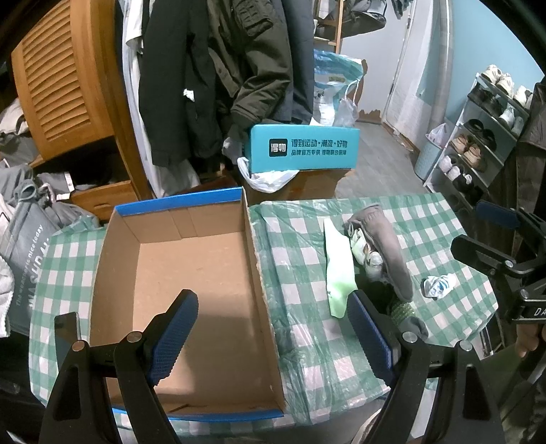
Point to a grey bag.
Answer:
[25,248]

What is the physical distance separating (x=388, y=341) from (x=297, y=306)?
277 millimetres

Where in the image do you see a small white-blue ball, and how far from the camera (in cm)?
[436, 285], 33.5 cm

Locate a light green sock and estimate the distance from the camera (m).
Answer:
[338, 270], 0.376 m

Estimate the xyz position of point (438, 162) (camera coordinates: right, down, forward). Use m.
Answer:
(1.043, -0.387, 1.053)

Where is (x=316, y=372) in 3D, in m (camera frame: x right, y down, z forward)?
(0.063, 0.217, 0.259)

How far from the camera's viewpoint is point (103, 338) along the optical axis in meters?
0.196

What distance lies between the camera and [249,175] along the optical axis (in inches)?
24.10

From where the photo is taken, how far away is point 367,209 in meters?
0.389

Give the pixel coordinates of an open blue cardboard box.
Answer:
[186,277]

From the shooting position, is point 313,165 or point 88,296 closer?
point 88,296

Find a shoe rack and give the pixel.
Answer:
(487, 134)

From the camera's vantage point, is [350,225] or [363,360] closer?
[363,360]

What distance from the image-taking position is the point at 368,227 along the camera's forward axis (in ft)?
1.264

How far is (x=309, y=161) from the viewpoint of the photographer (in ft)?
2.059

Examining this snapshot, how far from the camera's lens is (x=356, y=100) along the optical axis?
1.573 metres

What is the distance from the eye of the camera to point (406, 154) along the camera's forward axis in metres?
1.463

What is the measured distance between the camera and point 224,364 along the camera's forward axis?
26.7 centimetres

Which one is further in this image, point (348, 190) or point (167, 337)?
point (348, 190)

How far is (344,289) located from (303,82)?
0.520 m

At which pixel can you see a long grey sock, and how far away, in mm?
(385,248), 347 mm

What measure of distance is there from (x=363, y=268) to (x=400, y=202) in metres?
0.239

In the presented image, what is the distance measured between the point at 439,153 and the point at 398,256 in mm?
1199
